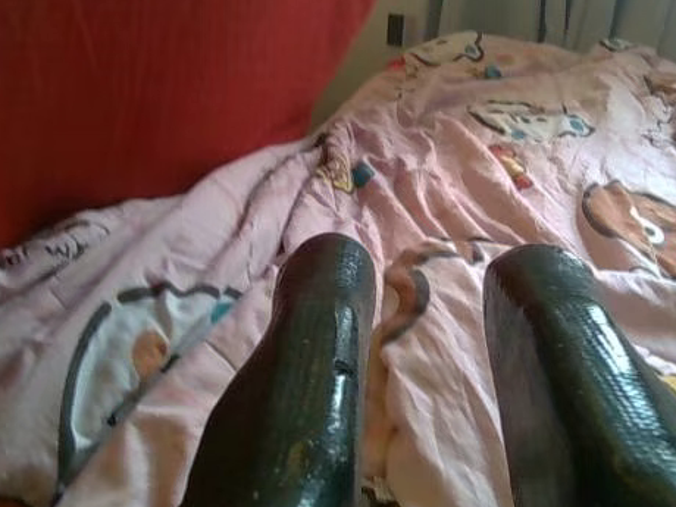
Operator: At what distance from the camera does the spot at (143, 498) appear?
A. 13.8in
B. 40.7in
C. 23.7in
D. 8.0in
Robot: A
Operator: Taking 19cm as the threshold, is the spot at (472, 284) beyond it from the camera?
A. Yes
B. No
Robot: A
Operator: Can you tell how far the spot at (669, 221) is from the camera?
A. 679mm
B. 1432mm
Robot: A
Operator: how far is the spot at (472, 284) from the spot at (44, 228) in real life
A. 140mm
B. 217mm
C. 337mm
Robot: C
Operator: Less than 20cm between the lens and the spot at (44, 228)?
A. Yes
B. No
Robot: B
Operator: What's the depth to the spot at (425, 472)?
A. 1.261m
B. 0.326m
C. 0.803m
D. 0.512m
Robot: B
